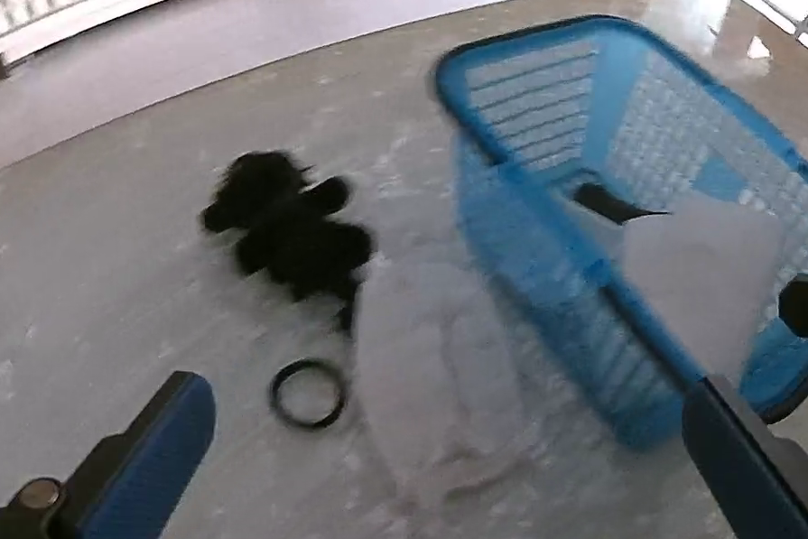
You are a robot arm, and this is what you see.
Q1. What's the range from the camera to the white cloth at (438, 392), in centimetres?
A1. Roughly 31 cm from the viewpoint.

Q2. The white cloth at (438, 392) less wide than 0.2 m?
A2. Yes

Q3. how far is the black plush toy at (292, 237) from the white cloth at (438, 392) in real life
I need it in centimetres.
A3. 13 cm

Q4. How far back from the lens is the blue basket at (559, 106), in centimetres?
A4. The depth is 38 cm.

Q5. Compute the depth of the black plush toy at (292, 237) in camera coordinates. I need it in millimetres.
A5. Around 327 mm.

